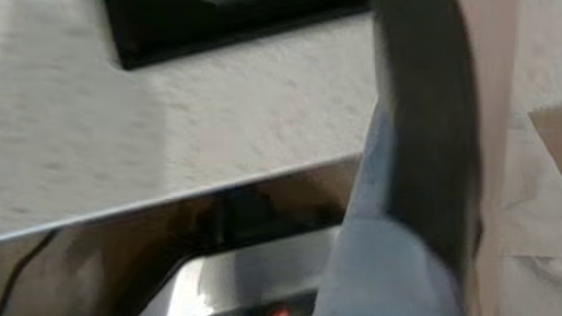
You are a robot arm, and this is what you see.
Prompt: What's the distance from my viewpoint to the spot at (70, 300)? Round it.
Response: 115cm

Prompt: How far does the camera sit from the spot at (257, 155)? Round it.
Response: 31cm

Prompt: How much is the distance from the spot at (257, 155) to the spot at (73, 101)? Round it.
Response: 8cm

